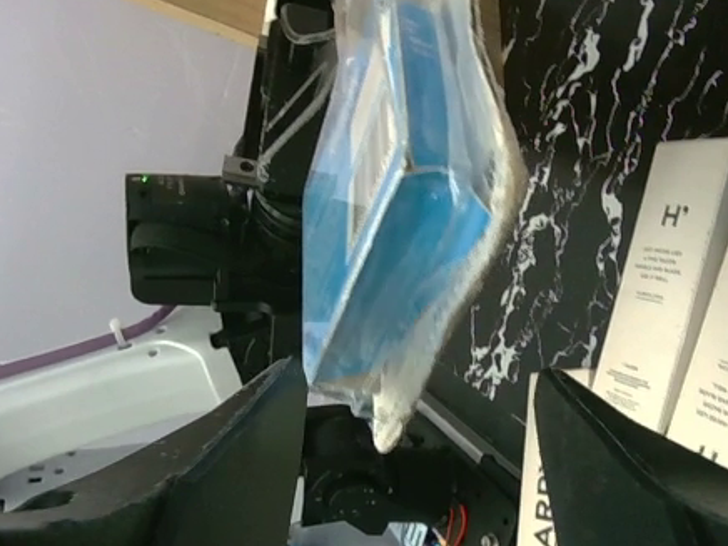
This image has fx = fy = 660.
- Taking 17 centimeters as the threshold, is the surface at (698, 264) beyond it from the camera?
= Yep
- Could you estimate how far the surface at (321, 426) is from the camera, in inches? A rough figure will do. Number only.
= 19
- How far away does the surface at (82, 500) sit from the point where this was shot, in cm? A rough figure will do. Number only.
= 8
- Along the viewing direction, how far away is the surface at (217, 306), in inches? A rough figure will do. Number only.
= 15
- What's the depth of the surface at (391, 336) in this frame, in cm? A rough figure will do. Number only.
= 14
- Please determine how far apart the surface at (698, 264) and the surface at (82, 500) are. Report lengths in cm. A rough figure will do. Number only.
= 34
